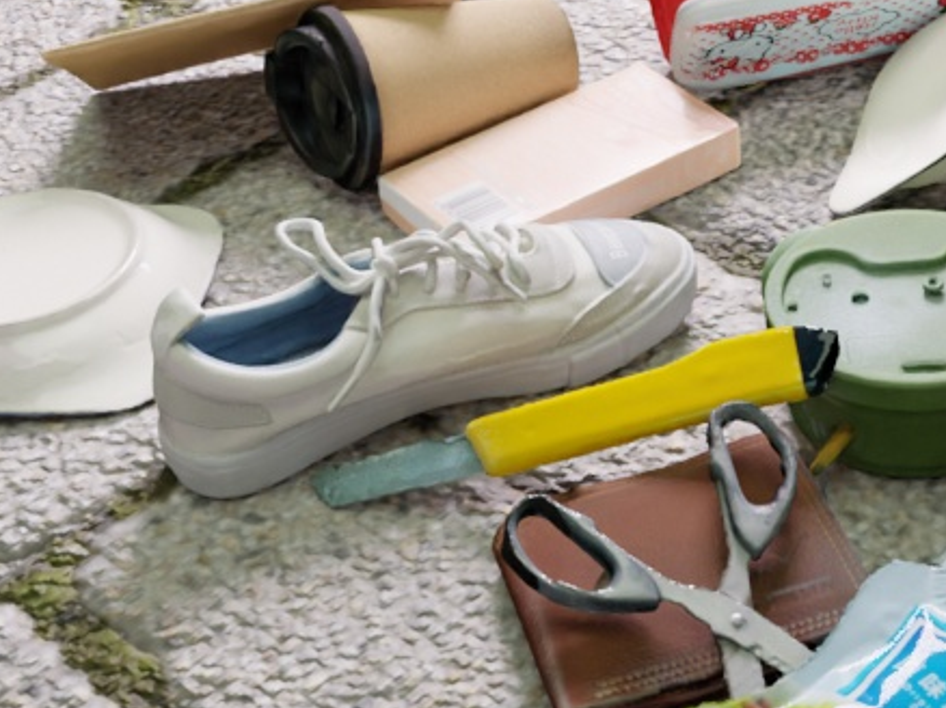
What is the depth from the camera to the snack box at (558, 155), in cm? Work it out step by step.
Edges: (404, 230), (701, 98)
True size across the line of sight ~ 15.7 cm
Size in the image = sqrt((701 - 404)**2 + (230 - 98)**2) = 325 px
Focal length ~ 1980 px
Depth = focal length * true size / size in the image = 1980 * 15.7 / 325 = 95.6 cm
